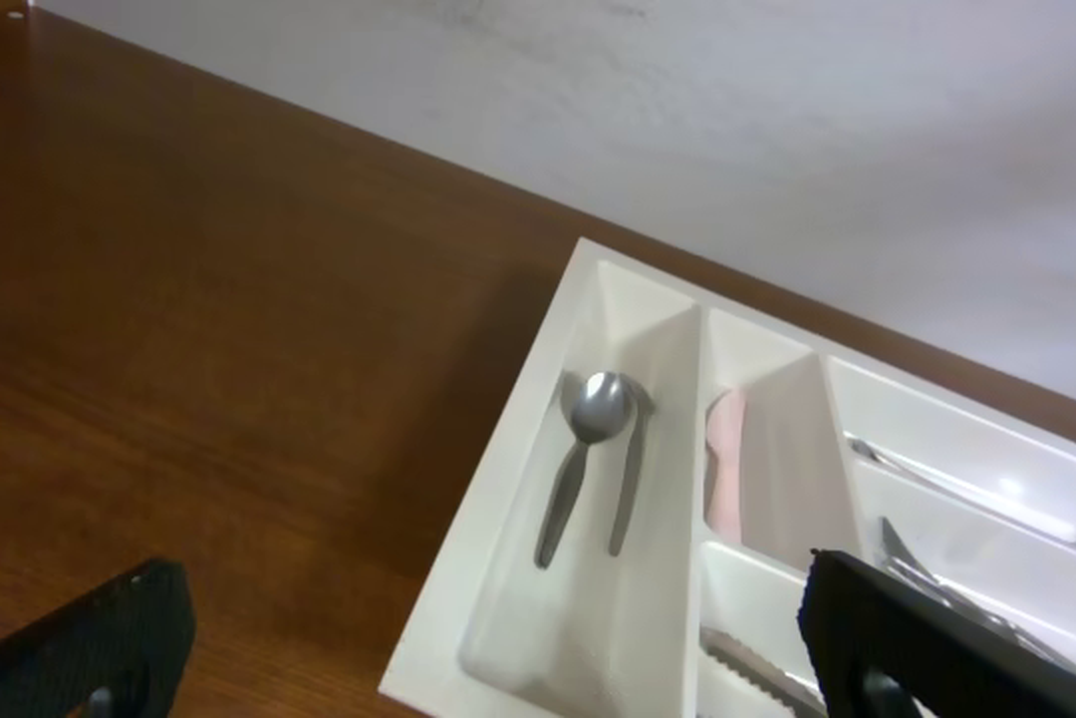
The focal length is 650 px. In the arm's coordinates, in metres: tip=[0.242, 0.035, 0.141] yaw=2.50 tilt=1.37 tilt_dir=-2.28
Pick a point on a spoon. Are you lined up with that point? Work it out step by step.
Spoon: pixel (604, 401)
Spot straight below the gripper: below the image
Error right in the image ≈ 0.100 m
Error up in the image ≈ 0.214 m
Image right, in the arm's axes = (cos(yaw), sin(yaw)) = (cos(2.50), sin(2.50)) = (-0.801, 0.598)
Image up, in the arm's axes = (-sin(yaw), cos(yaw)) = (-0.598, -0.801)
Move = error right · image right + error up · image up = 0.100 · (-0.801, 0.598) + 0.214 · (-0.598, -0.801) = (-0.208, -0.112) m
Target = tip + move = (0.242, 0.035) + (-0.208, -0.112) = (0.034, -0.077) m
Distance to move = √((-0.208)² + (-0.112)²) = 0.236 m
Lined up (within 0.02 m)? 0.236 ≥ 0.02, so no
